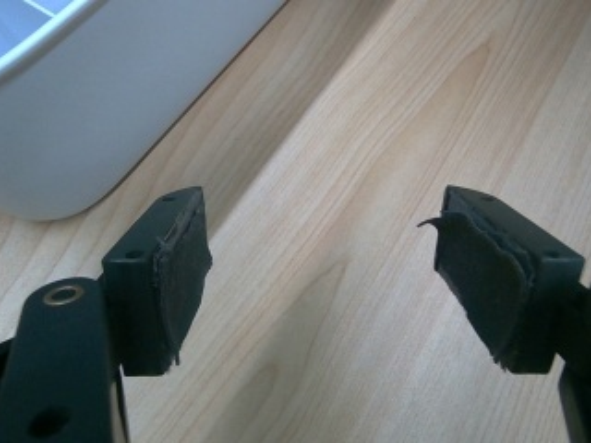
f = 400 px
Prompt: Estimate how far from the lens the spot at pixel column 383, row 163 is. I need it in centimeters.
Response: ~17.8 cm.

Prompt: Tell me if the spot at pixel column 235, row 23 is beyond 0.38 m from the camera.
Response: No.

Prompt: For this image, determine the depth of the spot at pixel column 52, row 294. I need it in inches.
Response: ~2.7 in.

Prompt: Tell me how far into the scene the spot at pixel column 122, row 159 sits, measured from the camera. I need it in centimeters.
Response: ~15.4 cm.

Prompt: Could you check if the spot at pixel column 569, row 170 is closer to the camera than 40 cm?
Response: Yes.

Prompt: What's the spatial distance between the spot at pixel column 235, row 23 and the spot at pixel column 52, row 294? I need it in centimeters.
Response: ~14.3 cm.

